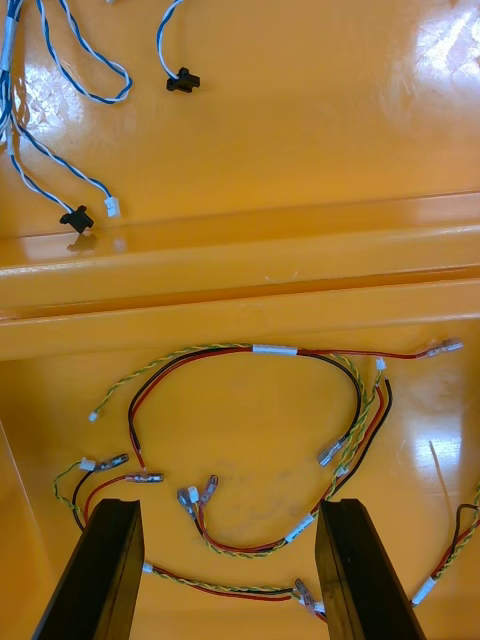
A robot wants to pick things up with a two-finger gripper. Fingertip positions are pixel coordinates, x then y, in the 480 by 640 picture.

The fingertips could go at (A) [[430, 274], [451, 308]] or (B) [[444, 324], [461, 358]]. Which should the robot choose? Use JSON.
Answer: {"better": "B", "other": "misses"}

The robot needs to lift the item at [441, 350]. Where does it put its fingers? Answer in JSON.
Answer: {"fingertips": [[441, 321], [451, 369]]}

